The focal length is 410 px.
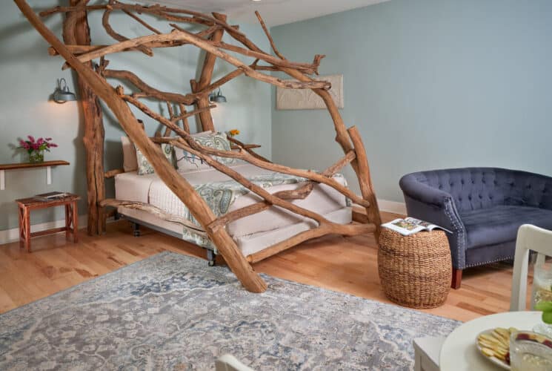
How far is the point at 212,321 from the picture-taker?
8.77 feet

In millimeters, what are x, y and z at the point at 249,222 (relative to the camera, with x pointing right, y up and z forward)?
(-228, -319, 3537)

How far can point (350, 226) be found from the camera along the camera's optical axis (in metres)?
4.02

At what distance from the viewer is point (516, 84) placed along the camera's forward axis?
14.4 ft

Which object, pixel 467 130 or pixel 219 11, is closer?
pixel 467 130

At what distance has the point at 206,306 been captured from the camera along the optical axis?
2.88 meters

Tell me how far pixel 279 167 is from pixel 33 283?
2196 millimetres

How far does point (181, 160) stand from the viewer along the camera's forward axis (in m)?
4.84

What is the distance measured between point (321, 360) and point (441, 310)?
1.06m

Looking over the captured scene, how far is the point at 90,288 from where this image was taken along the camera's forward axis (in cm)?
320

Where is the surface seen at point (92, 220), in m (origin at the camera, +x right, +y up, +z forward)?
(-2.07, -0.40, 4.70)

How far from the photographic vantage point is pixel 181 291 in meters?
3.14

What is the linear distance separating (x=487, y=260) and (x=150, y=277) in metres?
2.70

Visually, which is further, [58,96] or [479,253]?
[58,96]

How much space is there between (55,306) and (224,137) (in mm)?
2962

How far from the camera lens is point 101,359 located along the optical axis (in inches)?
89.4

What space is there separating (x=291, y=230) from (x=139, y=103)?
5.61 ft

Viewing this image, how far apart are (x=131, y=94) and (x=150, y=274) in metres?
2.66

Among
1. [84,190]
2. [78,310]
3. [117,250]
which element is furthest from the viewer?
[84,190]

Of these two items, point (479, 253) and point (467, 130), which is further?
point (467, 130)

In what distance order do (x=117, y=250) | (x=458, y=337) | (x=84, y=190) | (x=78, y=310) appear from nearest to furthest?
(x=458, y=337) < (x=78, y=310) < (x=117, y=250) < (x=84, y=190)

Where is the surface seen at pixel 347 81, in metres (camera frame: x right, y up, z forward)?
(1.01, 1.46, 5.85)

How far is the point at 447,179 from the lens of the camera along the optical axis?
3975 millimetres
